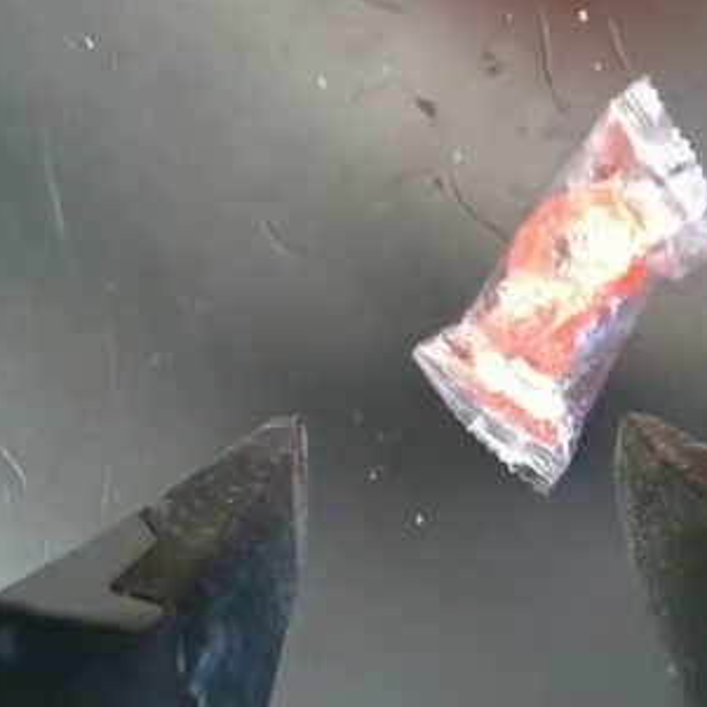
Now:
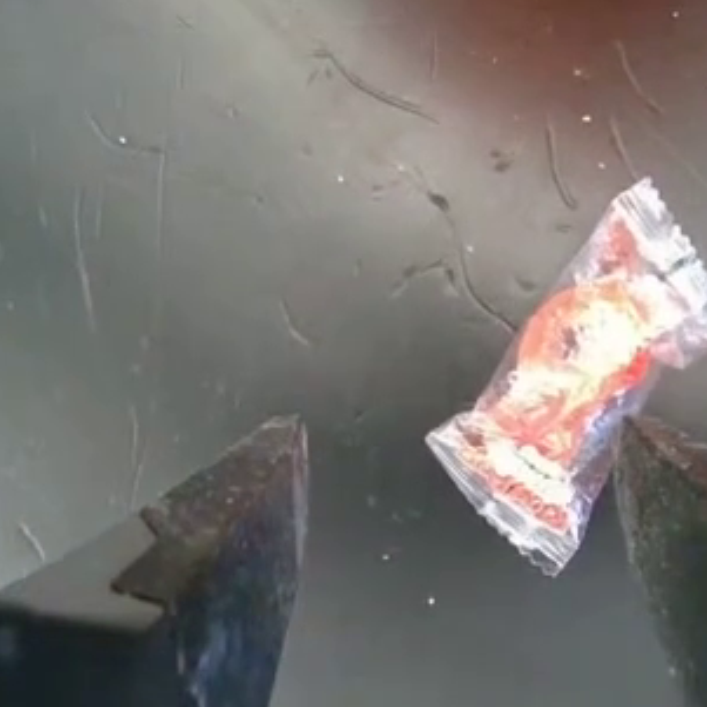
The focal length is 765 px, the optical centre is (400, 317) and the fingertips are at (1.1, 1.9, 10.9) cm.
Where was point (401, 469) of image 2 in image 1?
[387, 385]
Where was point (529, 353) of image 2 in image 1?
[520, 263]
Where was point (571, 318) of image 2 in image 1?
[564, 226]
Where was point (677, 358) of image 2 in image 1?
[674, 268]
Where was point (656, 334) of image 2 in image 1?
[652, 242]
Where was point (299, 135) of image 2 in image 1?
[277, 35]
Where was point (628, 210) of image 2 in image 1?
[625, 112]
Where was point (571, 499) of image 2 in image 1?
[562, 413]
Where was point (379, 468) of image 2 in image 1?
[365, 384]
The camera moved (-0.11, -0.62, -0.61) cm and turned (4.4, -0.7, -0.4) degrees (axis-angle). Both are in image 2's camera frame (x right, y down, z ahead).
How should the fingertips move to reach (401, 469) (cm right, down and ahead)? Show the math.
In image 1: (387, 385)
Lens distortion: small
Without the rotation = (387, 385) rotated by (-4.4, 0.7, 0.4) degrees = (396, 445)
Parallax in y = 445 - 469 = -24 px
Pixels from centre = 445 - 317 = 128 px
Depth = (focal length * move down - pixels from centre * move ahead) / parallax = (765 * (-0.62) - 128 * (-0.61)) / (-24) = (-474.3 - (-78.08)) / (-24) = -396.22 / (-24) = 16.5 cm
Right of the camera = (x - centre x) * depth / focal length = (401 - 400) * 16.5 / 765 = 0.0 cm
Down from the camera = (y - centre y) * depth / focal length = (469 - 317) * 16.5 / 765 = 3.3 cm
From the fingertips = (right, down, depth) - fingertips = (0.0, 3.3, 16.5) - (1.1, 1.9, 10.9) = (-1.1, 1.4, 5.6) cm
If I closed now, would that point be between the fingertips? no
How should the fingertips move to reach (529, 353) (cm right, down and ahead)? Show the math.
In image 1: (520, 263)
Lens distortion: small
Without the rotation = (520, 263) rotated by (-4.4, 0.7, 0.4) degrees = (529, 323)
Parallax in y = 323 - 353 = -30 px
Pixels from centre = 323 - 317 = 6 px
Depth = (focal length * move down - pixels from centre * move ahead) / parallax = (765 * (-0.62) - 6 * (-0.61)) / (-30) = (-474.3 - (-3.66)) / (-30) = -470.64 / (-30) = 15.7 cm
Right of the camera = (x - centre x) * depth / focal length = (529 - 400) * 15.7 / 765 = 2.6 cm
Down from the camera = (y - centre y) * depth / focal length = (353 - 317) * 15.7 / 765 = 0.7 cm
From the fingertips = (right, down, depth) - fingertips = (2.6, 0.7, 15.7) - (1.1, 1.9, 10.9) = (1.5, -1.2, 4.8) cm
If I closed now, would that point be between the fingertips? no
